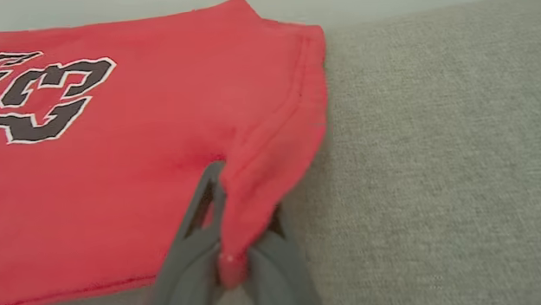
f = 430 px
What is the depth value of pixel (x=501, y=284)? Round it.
6 inches.
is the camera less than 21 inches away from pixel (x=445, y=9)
Yep.
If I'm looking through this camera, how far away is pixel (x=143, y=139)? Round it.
8 inches.
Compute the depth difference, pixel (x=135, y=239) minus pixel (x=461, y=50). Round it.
-3 inches.
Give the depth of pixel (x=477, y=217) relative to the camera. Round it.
7 inches.
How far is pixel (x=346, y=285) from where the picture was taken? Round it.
6 inches.
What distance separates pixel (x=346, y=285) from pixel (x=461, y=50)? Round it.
6 inches.
